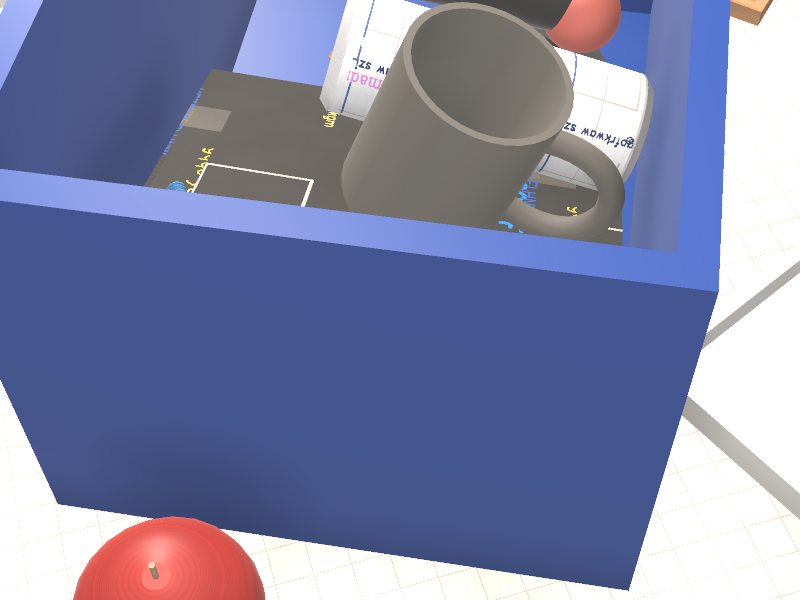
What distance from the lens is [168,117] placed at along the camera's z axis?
66.6 cm

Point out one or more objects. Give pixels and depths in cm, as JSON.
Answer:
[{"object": "mug", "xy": [487, 97], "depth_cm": 53.4}]

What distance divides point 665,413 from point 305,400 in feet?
0.435

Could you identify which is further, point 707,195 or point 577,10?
point 577,10

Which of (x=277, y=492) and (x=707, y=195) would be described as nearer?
(x=707, y=195)

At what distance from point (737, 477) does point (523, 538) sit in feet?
0.390

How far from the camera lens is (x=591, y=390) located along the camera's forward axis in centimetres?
46.9

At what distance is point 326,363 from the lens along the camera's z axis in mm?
484

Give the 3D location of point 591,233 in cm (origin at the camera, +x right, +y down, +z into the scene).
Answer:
(7.3, -2.5, 51.8)

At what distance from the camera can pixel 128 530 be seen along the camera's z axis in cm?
54.4

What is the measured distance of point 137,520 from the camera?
2.014ft

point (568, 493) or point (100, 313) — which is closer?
point (100, 313)

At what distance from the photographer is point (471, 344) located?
1.505 feet

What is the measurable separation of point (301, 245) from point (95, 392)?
143mm

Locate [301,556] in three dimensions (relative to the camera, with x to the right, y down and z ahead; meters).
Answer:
(-0.044, 0.114, 0.603)

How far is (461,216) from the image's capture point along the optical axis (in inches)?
19.81

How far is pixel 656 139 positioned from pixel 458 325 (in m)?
0.190

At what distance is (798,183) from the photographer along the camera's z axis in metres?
0.727
